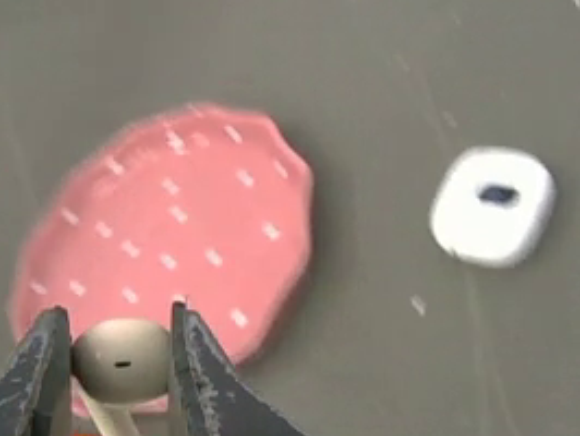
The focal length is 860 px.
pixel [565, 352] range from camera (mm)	370
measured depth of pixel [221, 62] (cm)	57.3
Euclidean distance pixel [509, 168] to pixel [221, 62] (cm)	23.7
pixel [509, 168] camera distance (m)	0.403
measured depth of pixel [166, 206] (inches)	19.9
